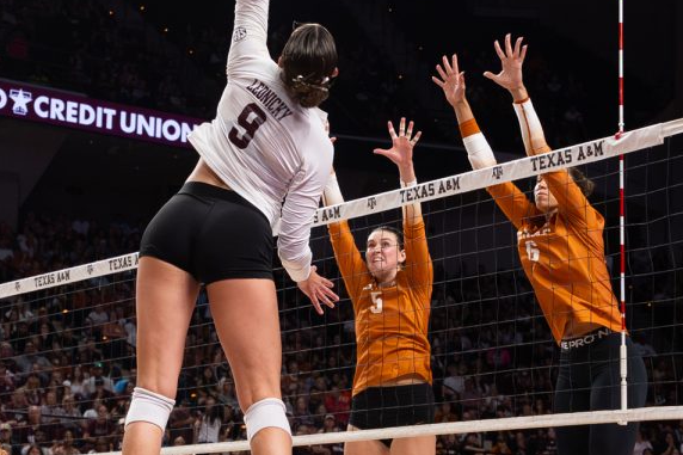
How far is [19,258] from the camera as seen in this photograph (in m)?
24.6

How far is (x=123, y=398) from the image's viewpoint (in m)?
17.2

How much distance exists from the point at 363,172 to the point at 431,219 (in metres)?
5.80

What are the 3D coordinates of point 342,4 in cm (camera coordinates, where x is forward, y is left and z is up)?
(3140, -1, 510)

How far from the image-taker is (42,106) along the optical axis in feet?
78.4

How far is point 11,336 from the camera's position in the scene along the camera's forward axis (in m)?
19.6

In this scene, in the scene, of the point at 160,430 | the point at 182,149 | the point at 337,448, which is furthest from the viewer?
the point at 182,149

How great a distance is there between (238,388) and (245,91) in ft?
3.54

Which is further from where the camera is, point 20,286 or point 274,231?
point 20,286

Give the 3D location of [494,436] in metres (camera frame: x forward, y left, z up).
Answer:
(20.82, -2.35, -3.21)

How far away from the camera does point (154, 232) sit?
15.9ft

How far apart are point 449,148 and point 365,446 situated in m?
18.3

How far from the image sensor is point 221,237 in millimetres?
4788

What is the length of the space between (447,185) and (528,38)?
2440 cm

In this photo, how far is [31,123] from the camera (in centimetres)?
2405

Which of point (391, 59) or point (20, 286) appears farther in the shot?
point (391, 59)

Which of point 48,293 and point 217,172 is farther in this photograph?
point 48,293

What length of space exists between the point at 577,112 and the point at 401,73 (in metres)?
3.98

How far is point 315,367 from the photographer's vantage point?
22040 mm

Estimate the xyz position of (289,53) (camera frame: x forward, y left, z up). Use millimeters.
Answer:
(4875, 185, 619)

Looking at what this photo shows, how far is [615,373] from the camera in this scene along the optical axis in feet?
22.9

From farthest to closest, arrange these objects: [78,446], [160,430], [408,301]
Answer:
[78,446]
[408,301]
[160,430]

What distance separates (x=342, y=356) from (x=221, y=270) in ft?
58.2
